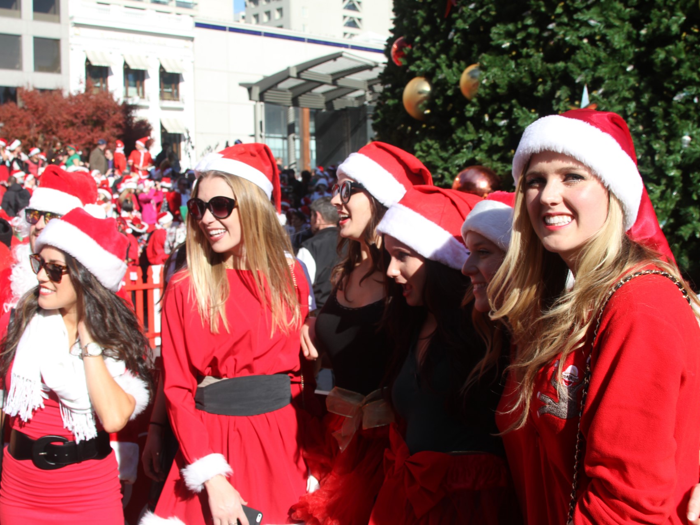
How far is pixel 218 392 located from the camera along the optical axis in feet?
8.31

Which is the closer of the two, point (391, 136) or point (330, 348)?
point (330, 348)

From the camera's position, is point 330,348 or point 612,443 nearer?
point 612,443

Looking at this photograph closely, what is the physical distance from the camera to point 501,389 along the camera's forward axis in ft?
6.87

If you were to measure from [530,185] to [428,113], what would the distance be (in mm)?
3822

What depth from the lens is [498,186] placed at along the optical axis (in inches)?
183

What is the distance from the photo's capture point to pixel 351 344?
2.67 meters

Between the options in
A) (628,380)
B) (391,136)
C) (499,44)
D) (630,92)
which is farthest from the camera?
(391,136)

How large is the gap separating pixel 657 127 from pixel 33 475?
397cm

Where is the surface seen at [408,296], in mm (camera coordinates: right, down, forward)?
(237, 138, 2355)

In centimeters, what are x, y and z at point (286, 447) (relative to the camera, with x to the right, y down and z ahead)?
(-28, 81, 258)

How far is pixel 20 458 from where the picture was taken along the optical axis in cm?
243

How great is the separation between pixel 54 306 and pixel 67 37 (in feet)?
125

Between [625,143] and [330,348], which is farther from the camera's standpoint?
[330,348]

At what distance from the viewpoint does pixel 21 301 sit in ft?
8.50

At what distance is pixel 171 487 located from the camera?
8.01 feet

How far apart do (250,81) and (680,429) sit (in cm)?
3712

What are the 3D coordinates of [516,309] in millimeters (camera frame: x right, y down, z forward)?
(513, 145, 1805)

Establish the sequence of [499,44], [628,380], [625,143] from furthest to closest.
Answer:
1. [499,44]
2. [625,143]
3. [628,380]

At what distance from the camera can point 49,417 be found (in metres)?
2.44

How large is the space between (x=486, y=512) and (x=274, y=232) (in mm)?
1584

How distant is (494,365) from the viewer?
2.07m

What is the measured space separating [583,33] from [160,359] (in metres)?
3.53
